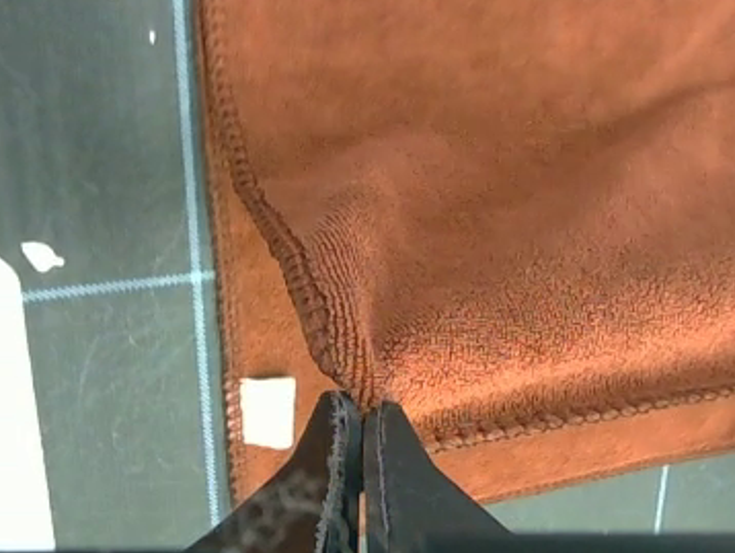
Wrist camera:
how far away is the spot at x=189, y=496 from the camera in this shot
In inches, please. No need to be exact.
~11 in
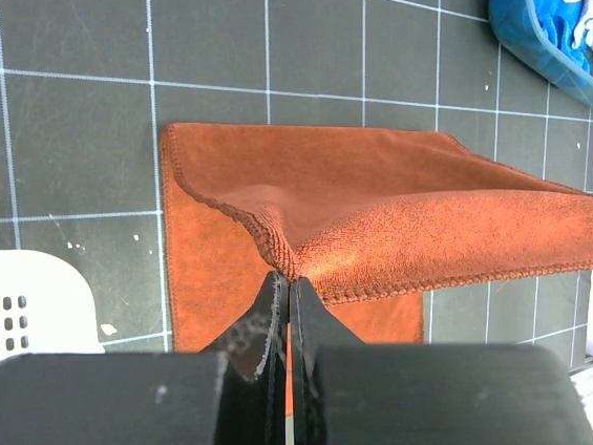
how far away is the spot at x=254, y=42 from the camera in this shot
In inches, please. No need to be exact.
~15 in
